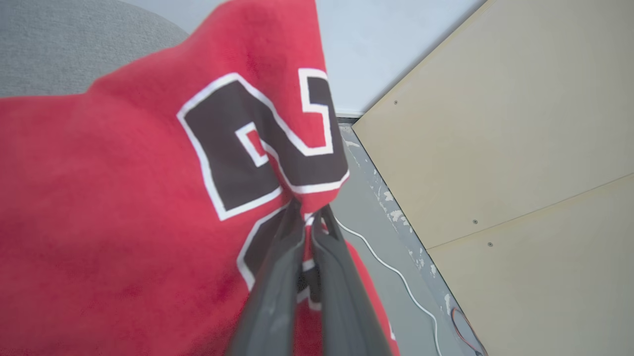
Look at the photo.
Am I right that pixel (x=350, y=73) is closer to the camera than pixel (x=132, y=34), or not? Answer yes or no. Answer: no
Which of pixel (x=359, y=124) or pixel (x=71, y=16) is the shorter distance from the camera? Answer: pixel (x=71, y=16)
What's the depth to pixel (x=150, y=48) in inches? Number only. Answer: 8.5
Let me know the depth of pixel (x=83, y=12). (Unit: inches) Number only. Answer: 7.4
